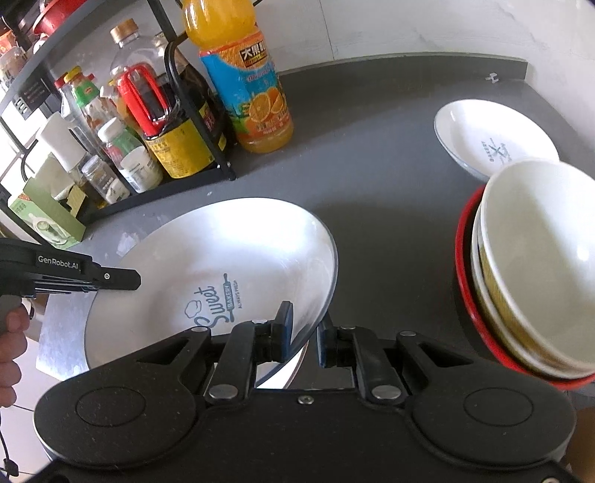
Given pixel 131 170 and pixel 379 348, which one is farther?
pixel 131 170

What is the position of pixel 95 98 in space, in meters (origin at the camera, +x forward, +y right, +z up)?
(0.282, -0.325, 0.229)

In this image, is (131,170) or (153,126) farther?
(131,170)

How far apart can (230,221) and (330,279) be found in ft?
0.371

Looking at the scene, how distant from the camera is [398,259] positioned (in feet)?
0.814

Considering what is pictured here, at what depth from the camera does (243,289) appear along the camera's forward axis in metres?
0.196

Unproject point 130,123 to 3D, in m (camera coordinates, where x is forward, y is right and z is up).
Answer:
(0.314, -0.260, 0.181)

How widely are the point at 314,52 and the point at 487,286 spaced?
0.454m

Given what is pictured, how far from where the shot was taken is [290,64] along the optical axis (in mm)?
410

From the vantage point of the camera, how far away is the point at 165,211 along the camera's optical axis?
0.369 meters

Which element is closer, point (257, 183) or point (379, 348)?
point (379, 348)

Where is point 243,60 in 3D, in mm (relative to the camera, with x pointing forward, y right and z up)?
(251, -71, 208)

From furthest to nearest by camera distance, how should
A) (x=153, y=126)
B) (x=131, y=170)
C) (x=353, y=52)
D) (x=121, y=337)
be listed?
(x=353, y=52), (x=131, y=170), (x=153, y=126), (x=121, y=337)

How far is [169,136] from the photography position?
11.50 inches

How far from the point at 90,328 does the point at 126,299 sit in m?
0.041

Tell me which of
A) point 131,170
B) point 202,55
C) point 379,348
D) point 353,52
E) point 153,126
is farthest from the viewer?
point 353,52

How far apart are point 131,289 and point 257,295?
0.349ft

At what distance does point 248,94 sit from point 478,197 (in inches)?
10.66

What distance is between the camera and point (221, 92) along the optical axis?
287 mm

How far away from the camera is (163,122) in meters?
0.283

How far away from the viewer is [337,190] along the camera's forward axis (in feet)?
1.010

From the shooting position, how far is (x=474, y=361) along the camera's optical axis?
62mm

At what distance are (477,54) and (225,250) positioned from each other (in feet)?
1.826
